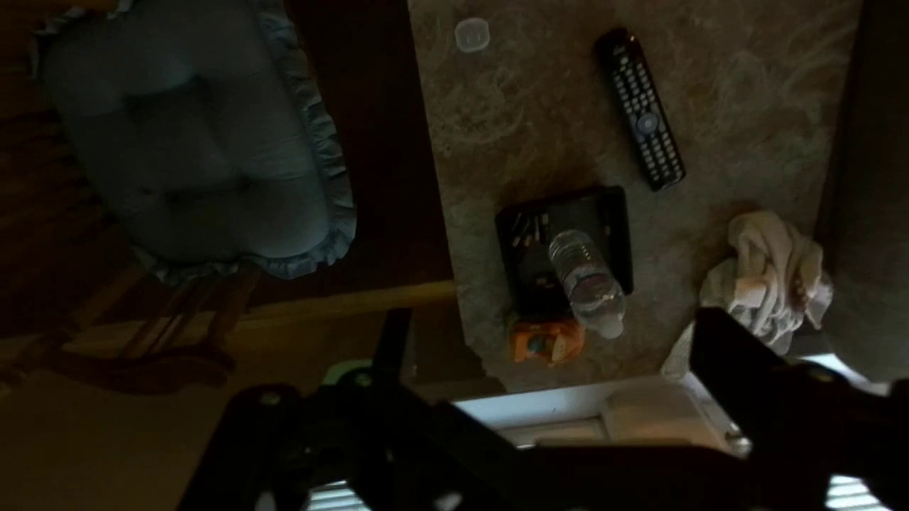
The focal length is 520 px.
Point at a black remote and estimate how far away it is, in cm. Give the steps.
Pixel: (640, 110)
Endpoints: (610, 31), (671, 185)
Apparent span = √((671 - 610)² + (185 - 31)²) = 166 px
Actual span ≈ 21.1 cm
Depth = focal length × actual span / apparent span = 520 × 21.1 / 166 = 66.1 cm
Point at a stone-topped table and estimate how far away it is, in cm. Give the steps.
Pixel: (752, 99)
Endpoints: (439, 194), (819, 194)
Apparent span = 819 - 439 = 380 px
Actual span ≈ 53.0 cm
Depth = focal length × actual span / apparent span = 520 × 53.0 / 380 = 72.5 cm
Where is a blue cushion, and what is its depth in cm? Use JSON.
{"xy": [192, 141], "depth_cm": 78.4}
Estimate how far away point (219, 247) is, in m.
0.84
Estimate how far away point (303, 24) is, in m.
1.06
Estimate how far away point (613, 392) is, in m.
0.96
